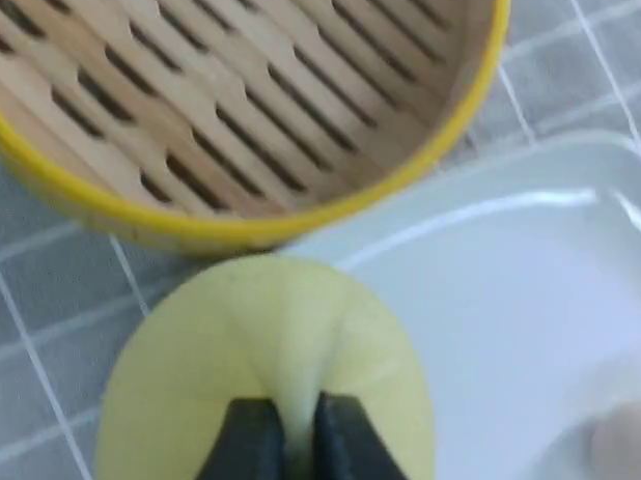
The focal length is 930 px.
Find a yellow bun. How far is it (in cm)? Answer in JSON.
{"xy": [272, 329], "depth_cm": 11.8}
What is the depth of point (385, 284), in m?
0.393
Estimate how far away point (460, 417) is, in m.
0.393
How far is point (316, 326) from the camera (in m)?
0.119
